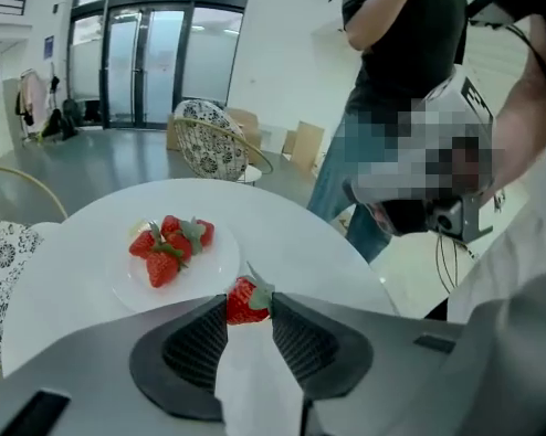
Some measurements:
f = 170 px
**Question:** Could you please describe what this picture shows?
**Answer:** A gripper holds a strawberry over a round white table with a plate of more strawberries, while a person in a dark top and jeans stands nearby and a patterned chair and glass doors are visible in the background.

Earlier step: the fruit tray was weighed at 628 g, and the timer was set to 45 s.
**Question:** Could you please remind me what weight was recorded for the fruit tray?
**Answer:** The fruit tray was recorded at 628 g.

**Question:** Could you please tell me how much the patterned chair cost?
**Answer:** Sorry, I can't tell its price.

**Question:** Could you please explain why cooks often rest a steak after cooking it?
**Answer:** Resting a steak helps it keep more of its juices when it is sliced.

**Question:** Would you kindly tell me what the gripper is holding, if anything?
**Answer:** The gripper is holding a red strawberry with green leaves between its black jaws.

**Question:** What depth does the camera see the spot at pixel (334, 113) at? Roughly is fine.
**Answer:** 10 feet

